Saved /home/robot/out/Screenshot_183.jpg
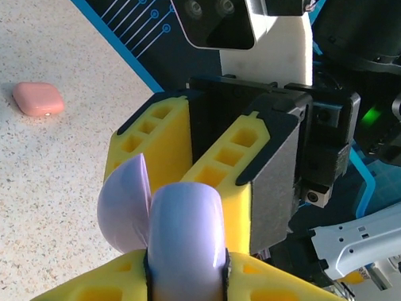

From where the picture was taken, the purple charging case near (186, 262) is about 7.1 cm away.
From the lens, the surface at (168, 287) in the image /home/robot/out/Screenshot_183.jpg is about 7.1 cm away.
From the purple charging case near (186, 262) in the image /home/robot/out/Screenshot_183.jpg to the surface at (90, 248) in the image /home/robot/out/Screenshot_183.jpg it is 29.9 cm.
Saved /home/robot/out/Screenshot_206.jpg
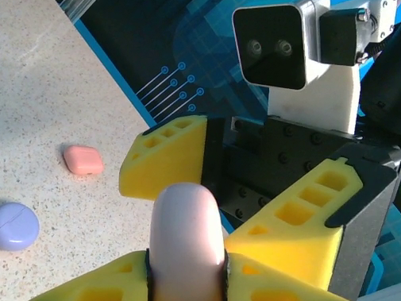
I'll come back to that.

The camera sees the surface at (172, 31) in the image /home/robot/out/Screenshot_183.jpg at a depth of 65.1 cm.
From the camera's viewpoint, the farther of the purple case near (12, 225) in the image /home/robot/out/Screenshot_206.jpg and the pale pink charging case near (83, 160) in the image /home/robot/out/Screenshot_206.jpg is the pale pink charging case.
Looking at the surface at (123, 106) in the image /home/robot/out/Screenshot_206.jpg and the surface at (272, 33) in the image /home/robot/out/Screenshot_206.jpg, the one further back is the surface at (123, 106) in the image /home/robot/out/Screenshot_206.jpg.
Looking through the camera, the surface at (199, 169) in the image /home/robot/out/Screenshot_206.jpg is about 18.9 cm away.
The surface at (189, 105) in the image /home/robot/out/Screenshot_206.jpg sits 74.5 cm from the camera.
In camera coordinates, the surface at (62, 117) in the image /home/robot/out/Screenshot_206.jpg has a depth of 46.9 cm.
